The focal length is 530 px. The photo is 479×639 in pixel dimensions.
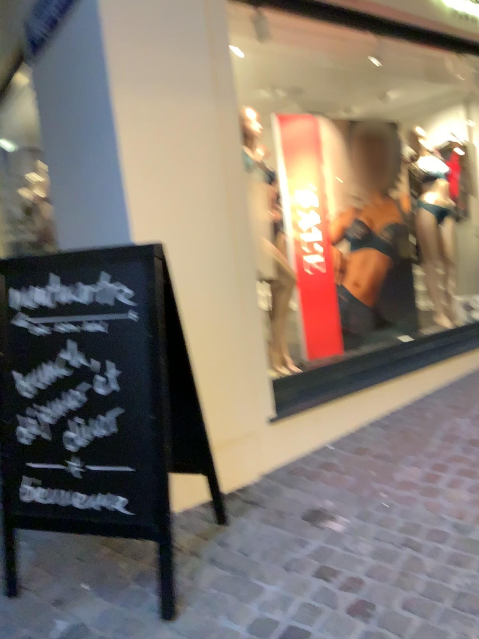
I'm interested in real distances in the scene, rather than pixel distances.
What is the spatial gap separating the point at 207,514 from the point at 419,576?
932 millimetres

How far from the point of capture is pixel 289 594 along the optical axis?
5.88ft

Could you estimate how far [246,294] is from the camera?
105 inches

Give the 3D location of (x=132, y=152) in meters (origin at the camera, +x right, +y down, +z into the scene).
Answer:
(-0.45, -0.69, 2.29)

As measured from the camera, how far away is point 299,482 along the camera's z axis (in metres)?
2.59

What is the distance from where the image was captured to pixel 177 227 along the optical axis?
242 centimetres

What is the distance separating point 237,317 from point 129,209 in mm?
737

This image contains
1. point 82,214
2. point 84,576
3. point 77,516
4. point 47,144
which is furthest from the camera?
point 47,144

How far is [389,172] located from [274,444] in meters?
2.73

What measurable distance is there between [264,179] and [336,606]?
2.62 meters

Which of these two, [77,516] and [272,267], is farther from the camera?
[272,267]

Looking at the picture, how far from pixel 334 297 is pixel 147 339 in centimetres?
258

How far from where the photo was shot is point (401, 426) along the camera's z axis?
10.1ft

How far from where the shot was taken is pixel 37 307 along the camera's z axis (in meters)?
1.92

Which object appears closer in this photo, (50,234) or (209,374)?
(209,374)

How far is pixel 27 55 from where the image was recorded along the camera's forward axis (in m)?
3.11

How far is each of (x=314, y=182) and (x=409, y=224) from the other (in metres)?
1.15

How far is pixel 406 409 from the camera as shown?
3338 mm

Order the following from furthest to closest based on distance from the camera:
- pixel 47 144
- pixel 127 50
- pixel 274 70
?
pixel 274 70 → pixel 47 144 → pixel 127 50

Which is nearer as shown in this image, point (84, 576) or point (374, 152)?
point (84, 576)

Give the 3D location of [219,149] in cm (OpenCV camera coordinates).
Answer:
(-9, -78, 256)

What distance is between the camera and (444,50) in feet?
12.5

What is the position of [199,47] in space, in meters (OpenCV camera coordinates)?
(-0.18, -1.24, 2.50)
